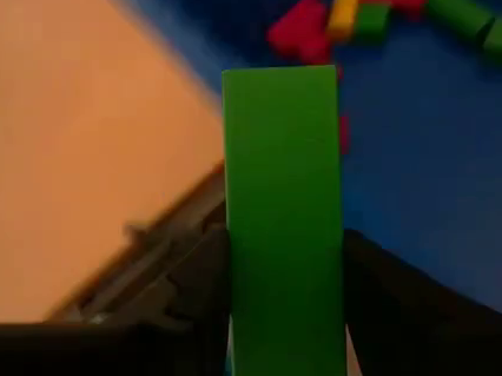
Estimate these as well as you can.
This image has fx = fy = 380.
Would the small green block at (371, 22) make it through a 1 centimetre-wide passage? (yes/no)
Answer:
No.
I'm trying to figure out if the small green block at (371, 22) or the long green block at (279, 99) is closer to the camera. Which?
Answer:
Between the small green block at (371, 22) and the long green block at (279, 99), the one that comes first in depth is the long green block.
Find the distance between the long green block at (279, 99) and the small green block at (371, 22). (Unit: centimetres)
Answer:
The distance separating the long green block at (279, 99) and the small green block at (371, 22) is roughly 33.3 centimetres.
